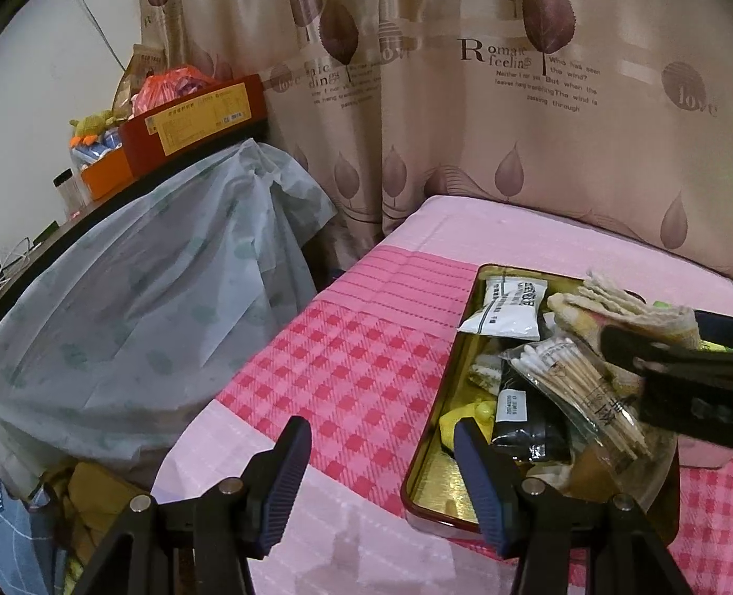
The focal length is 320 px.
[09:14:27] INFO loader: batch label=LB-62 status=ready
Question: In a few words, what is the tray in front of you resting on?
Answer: A pink checked cloth cover

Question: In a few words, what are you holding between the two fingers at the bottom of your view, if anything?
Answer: Nothing

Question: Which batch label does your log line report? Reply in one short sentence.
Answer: The batch label is LB-62.

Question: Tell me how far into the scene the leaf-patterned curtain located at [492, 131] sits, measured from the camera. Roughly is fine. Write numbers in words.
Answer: Eighteen inches

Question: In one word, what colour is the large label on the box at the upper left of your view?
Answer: Yellow

